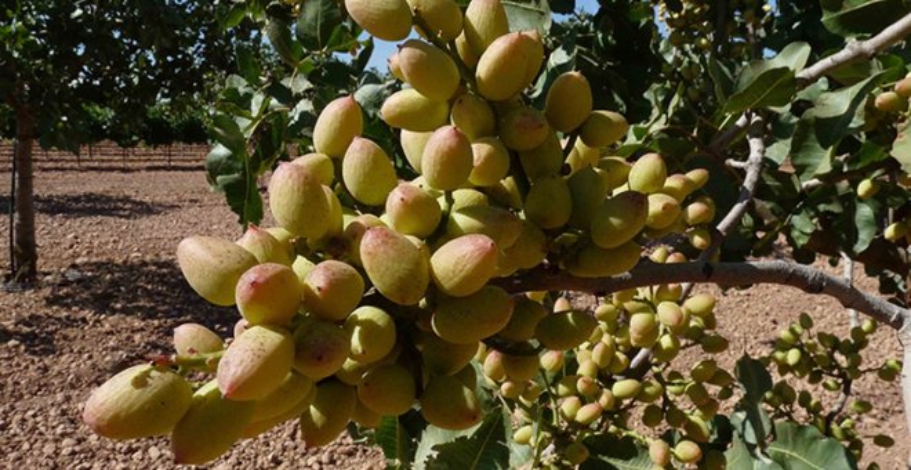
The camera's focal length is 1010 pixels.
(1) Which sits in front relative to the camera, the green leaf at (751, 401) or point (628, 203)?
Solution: It looks like point (628, 203) is nearer.
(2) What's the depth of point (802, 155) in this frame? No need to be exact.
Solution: 664 mm or so.
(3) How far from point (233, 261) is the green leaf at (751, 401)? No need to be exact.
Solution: Around 408 mm.
